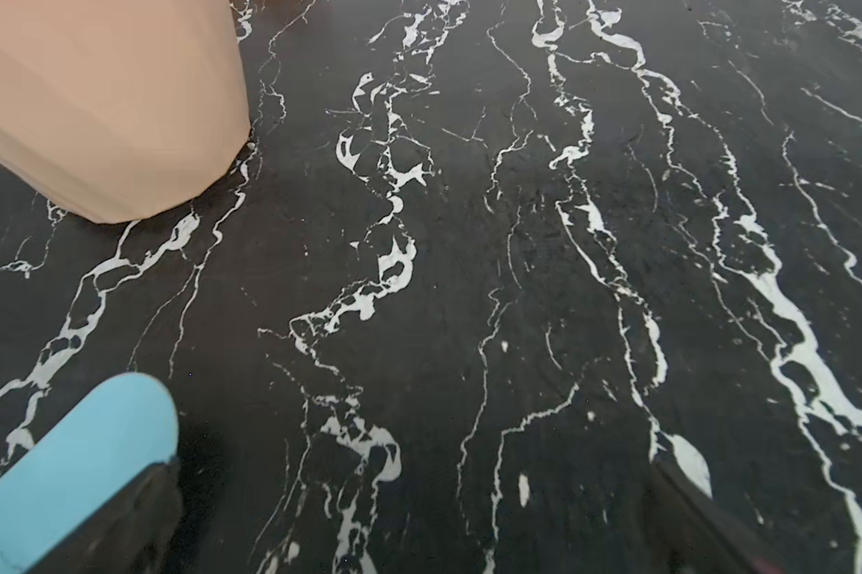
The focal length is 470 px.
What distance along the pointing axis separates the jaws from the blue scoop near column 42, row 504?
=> 28 millimetres
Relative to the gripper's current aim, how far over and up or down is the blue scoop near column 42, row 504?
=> left by 111 millimetres, down by 47 millimetres
